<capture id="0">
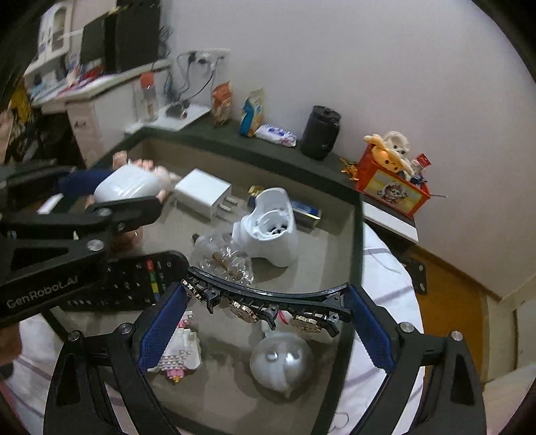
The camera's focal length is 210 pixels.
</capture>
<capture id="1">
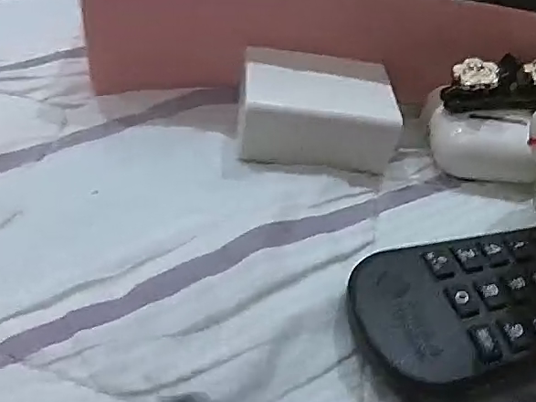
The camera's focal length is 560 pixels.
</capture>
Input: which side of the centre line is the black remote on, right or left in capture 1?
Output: right
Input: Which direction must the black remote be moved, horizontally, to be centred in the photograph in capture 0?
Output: right
